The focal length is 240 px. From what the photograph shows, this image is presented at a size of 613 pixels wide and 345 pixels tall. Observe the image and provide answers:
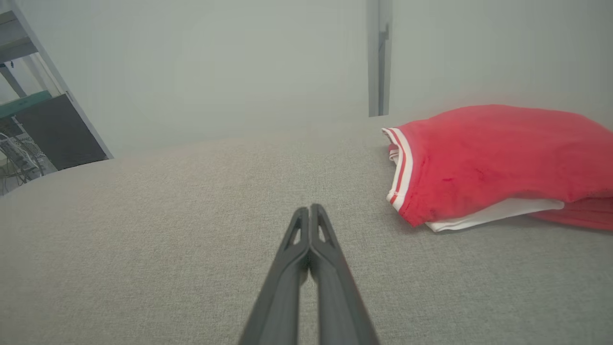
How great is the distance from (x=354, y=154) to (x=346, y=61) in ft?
1.47

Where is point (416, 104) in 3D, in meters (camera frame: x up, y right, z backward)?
(0.211, 0.347, -0.734)

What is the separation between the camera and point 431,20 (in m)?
0.61

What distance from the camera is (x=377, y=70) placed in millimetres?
688

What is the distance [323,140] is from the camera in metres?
0.39

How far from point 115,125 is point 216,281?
0.79 m

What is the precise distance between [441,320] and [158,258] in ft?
0.83

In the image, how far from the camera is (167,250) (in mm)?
241

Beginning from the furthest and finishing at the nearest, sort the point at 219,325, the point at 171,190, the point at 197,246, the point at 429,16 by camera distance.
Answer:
the point at 429,16
the point at 171,190
the point at 197,246
the point at 219,325

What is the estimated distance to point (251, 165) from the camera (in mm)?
355

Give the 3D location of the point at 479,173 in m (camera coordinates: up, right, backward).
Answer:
(-0.001, 0.157, -0.210)

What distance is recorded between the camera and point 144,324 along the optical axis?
0.19 metres

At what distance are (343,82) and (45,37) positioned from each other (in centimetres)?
81.5

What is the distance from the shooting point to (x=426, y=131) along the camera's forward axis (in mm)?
263

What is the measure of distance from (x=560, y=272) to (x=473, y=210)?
0.224 ft

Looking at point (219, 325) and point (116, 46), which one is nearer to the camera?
point (219, 325)

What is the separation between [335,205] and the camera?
256mm

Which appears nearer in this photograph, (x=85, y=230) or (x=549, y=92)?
(x=85, y=230)

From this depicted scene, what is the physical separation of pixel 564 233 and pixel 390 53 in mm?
615

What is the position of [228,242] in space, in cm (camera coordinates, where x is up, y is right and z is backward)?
(-7.1, -7.7, -23.6)

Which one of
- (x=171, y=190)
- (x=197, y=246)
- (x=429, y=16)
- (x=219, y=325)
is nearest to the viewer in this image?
(x=219, y=325)

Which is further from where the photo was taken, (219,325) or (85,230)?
(85,230)

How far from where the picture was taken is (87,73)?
2.093ft
